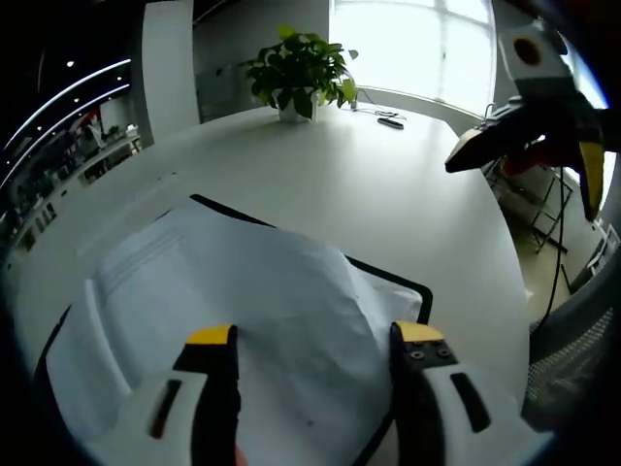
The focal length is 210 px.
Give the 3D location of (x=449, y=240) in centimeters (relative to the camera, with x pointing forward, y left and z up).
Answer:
(19.1, -15.2, -0.8)

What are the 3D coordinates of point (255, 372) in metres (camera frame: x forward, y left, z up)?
(0.095, 0.033, -0.080)

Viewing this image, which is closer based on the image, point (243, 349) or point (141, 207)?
point (243, 349)

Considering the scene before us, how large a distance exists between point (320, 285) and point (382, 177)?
0.23 m

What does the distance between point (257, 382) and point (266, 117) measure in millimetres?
875

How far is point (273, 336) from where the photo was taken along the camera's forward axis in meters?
0.11

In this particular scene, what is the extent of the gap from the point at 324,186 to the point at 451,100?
2.19m

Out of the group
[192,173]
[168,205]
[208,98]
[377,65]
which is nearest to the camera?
[168,205]

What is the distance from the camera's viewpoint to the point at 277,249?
17.2cm

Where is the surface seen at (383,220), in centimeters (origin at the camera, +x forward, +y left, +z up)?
(21.6, -7.7, 1.3)

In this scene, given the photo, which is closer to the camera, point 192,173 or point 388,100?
point 192,173

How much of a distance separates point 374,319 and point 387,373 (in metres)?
0.04

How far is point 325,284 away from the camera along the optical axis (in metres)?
0.14

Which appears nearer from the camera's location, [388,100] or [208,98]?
[388,100]

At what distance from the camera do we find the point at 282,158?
1.156 feet

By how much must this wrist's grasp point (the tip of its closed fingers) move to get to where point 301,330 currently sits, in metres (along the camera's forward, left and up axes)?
(0.000, 0.011, -0.002)

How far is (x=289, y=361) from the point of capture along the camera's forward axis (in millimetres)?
101

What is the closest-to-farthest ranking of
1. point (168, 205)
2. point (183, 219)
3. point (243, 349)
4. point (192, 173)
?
1. point (243, 349)
2. point (183, 219)
3. point (168, 205)
4. point (192, 173)

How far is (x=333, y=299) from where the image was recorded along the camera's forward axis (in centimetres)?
13.1

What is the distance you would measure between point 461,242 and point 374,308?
0.15 m

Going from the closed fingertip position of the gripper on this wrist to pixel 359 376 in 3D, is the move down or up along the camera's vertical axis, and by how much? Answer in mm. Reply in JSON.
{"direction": "down", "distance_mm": 22}

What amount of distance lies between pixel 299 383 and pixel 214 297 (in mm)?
85

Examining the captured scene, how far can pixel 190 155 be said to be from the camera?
0.42 m

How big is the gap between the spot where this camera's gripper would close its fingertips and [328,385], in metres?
0.04

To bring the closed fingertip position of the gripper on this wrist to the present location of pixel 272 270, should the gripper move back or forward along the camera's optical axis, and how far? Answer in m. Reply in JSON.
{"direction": "forward", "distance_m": 0.039}

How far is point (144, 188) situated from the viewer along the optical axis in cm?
30.1

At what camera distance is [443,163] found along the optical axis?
1.233ft
